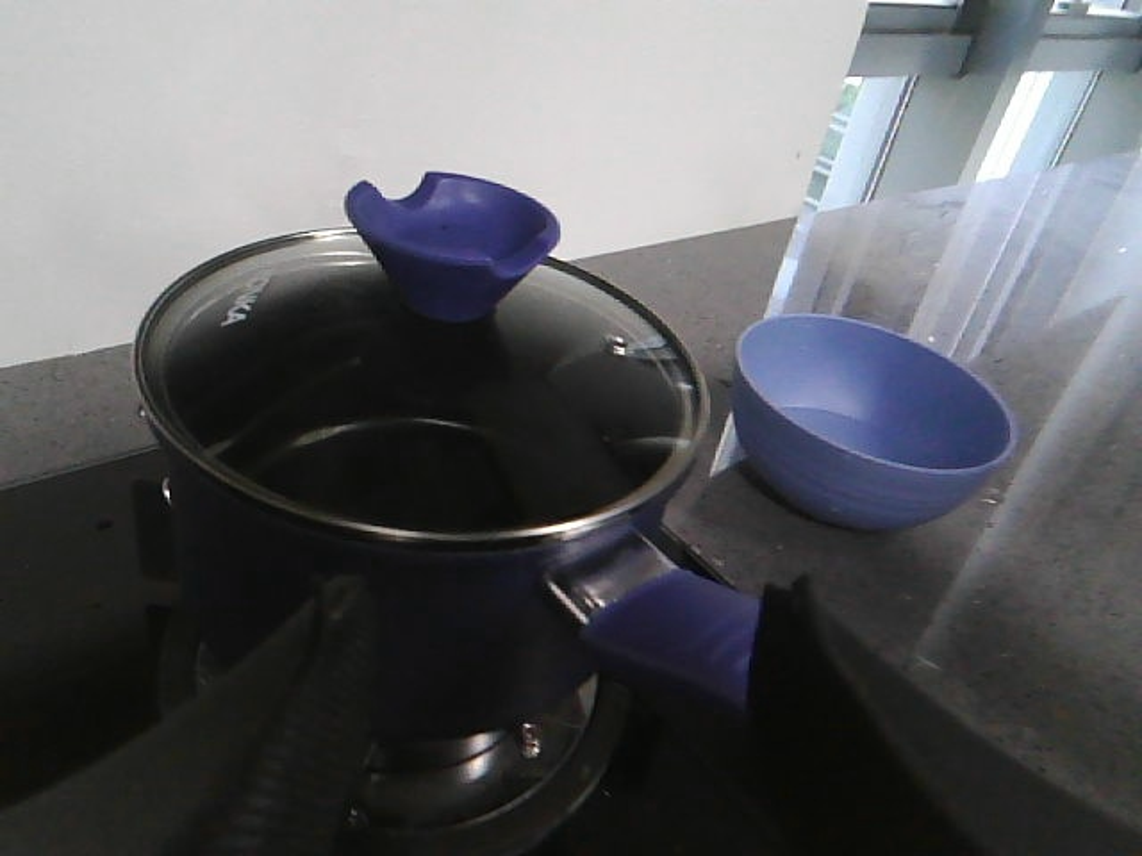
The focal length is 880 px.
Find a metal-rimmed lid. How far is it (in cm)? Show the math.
Pixel: (295, 373)
Edge pixels: (136, 350), (698, 434)
Size in the image = √((698 - 136)² + (434 - 350)²) = 568 px
Physical size ≈ 15.8 cm
Depth = focal length · physical size / size in the image = 880 · 15.8 / 568 = 24.5 cm
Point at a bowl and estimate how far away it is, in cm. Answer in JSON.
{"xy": [875, 432], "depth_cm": 51.4}
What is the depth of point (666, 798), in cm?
31.7
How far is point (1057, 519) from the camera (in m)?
0.51
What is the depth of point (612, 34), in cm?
59.0
